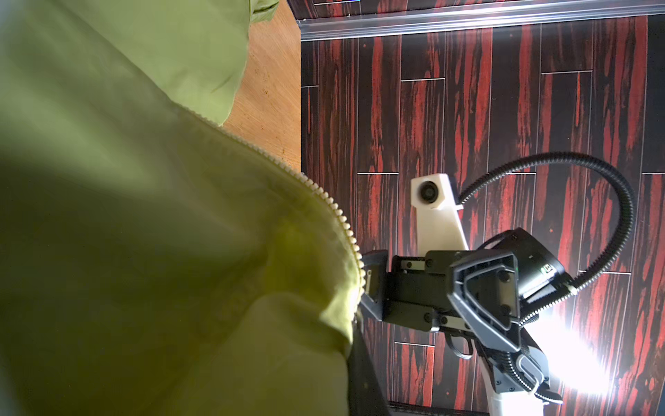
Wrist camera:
Question: Estimate the camera's range to the surface at (x=300, y=36). I need it in centimetres. Number only.
Answer: 58.1

Question: checking depth order, the surface at (x=542, y=138) or the surface at (x=153, y=27) nearer the camera?
Answer: surface at (x=153, y=27)

Question: Tell me the distance from the viewpoint to the surface at (x=398, y=373). I need it in centimetres. Number only.
Answer: 68.7

Question: For this image, determine the depth of the surface at (x=380, y=41). I need it in centimetres. Number only.
Answer: 61.3

Question: Report the depth value at the surface at (x=505, y=283). I need it in centimetres. Number only.
Answer: 16.3

Question: Let me know whether the surface at (x=152, y=16) is farther from the camera than 40 cm.
Answer: nope

Question: Any idea how far the surface at (x=505, y=283) is from the surface at (x=153, y=27), in centimetres? Number only.
Answer: 29.8

